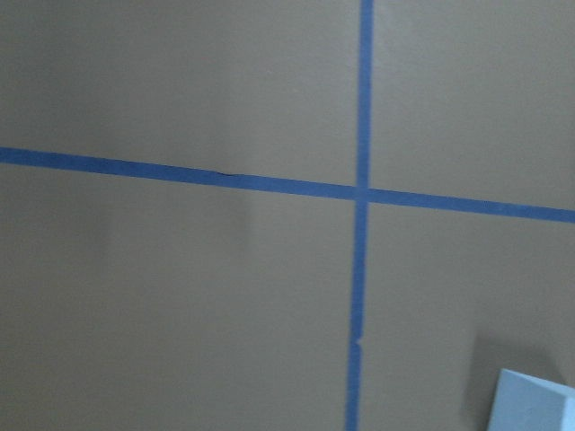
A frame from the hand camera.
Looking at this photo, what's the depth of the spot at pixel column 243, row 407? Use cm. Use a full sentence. By my estimate, the spot at pixel column 243, row 407 is 29.1 centimeters from the camera.
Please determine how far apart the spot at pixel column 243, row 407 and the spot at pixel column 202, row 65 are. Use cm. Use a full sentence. Going straight from the spot at pixel column 243, row 407 to the spot at pixel column 202, row 65 covers 23.1 centimeters.
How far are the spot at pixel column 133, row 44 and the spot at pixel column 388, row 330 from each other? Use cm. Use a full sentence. The real-world distance between the spot at pixel column 133, row 44 and the spot at pixel column 388, row 330 is approximately 26.0 centimeters.
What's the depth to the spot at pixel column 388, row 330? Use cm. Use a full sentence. The z-distance from the camera to the spot at pixel column 388, row 330 is 30.7 centimeters.
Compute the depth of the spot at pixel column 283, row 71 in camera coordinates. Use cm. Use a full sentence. The picture puts the spot at pixel column 283, row 71 at a depth of 30.7 centimeters.
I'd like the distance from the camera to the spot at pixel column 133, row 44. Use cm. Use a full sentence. Looking through the camera, the spot at pixel column 133, row 44 is about 29.1 centimeters away.
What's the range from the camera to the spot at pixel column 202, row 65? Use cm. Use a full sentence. Along the camera's viewing axis, the spot at pixel column 202, row 65 is 29.8 centimeters out.
